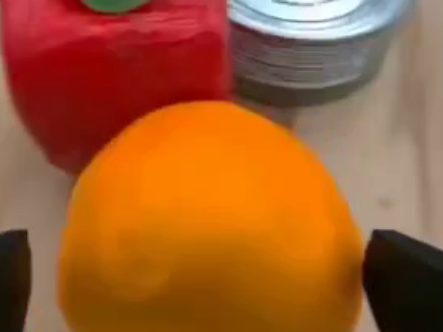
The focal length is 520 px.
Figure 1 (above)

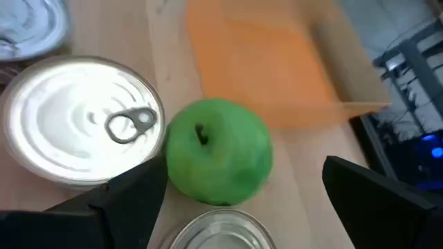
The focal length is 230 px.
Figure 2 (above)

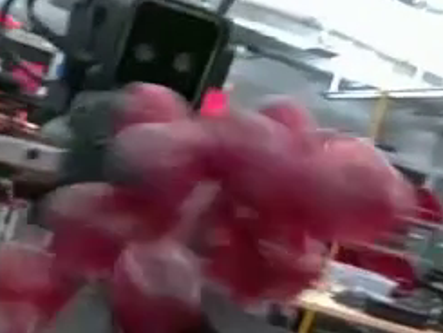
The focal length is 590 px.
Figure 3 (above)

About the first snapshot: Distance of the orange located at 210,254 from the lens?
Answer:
Approx. 9.2 cm.
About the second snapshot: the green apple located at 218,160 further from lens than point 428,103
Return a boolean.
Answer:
False
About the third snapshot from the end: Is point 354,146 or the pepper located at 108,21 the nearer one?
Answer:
The pepper located at 108,21.
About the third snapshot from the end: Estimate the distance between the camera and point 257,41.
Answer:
Approx. 18.4 cm.
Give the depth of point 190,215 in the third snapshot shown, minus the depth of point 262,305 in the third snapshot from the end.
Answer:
2.4 cm.
